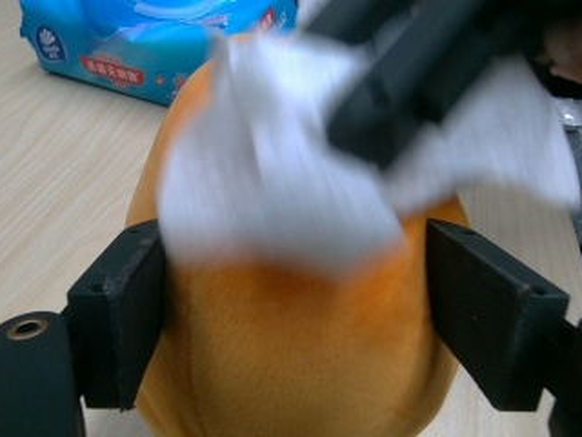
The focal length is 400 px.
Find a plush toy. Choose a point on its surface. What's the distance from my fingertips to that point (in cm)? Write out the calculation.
Where the fingertips would meet: pixel (293, 244), depth ≈ 11.4 cm
Plush toy: pixel (301, 354), depth ≈ 7.6 cm
Forward = object depth - fingertip depth = 7.6 - 11.4 = -3.8 cm
Right of the fingertips ≈ -0.2 cm
Down from the fingertips ≈ 1.9 cm
Distance = sqrt(forward^2 + right^2 + down^2) = sqrt((-3.8)^2 + (-0.2)^2 + 1.9^2) = 4.3 cm
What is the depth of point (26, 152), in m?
0.268
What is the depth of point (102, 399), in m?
0.067
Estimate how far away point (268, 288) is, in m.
0.076
